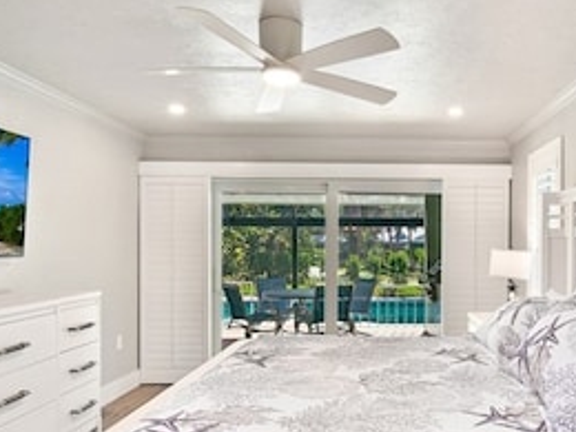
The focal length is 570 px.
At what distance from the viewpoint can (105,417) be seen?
4510 millimetres

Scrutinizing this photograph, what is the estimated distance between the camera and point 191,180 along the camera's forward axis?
5.62 metres

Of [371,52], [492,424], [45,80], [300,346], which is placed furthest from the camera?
[45,80]

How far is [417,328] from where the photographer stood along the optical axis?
221 inches

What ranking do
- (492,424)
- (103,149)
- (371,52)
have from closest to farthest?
1. (492,424)
2. (371,52)
3. (103,149)

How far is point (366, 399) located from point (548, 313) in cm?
104

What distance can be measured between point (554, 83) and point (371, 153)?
2277 mm

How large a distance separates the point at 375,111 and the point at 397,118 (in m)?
0.29

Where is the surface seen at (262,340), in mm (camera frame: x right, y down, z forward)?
(-122, 763, 3461)

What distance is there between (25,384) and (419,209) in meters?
3.75

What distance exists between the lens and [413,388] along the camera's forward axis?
2.23m

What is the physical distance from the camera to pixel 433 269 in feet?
18.0

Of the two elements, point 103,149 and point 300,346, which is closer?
point 300,346

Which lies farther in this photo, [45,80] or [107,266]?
[107,266]

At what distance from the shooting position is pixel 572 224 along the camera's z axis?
3330 millimetres

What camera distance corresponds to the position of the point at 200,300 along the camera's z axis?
18.1 ft

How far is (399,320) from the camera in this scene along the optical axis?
224 inches

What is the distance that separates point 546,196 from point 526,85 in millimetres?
756

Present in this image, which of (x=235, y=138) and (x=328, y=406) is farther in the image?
(x=235, y=138)

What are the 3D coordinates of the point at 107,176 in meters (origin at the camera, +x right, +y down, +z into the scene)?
(-1.44, -0.31, 5.08)

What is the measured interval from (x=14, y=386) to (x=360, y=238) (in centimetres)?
343

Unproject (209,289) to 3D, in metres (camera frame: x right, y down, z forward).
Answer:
(-0.69, 0.71, 5.53)

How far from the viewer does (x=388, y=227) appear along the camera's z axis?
220 inches
